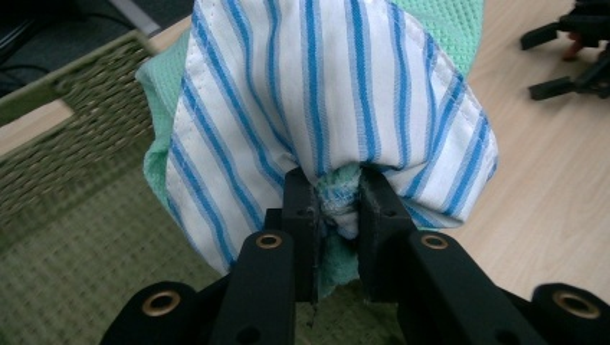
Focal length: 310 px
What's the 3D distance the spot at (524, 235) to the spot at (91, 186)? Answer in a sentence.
It's about 45.7 cm.
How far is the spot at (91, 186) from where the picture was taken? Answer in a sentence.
The camera is 33.0 cm from the spot at (91, 186).
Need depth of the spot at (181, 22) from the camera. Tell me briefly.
Approximately 43.7 cm.
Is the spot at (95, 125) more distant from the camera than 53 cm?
no
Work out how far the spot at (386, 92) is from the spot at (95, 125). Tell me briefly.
Approximately 32.2 cm.
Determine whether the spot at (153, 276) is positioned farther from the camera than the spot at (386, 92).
yes
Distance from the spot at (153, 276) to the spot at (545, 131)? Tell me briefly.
Approximately 46.6 cm.
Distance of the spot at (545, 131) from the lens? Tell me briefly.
Looks like 37.4 cm.
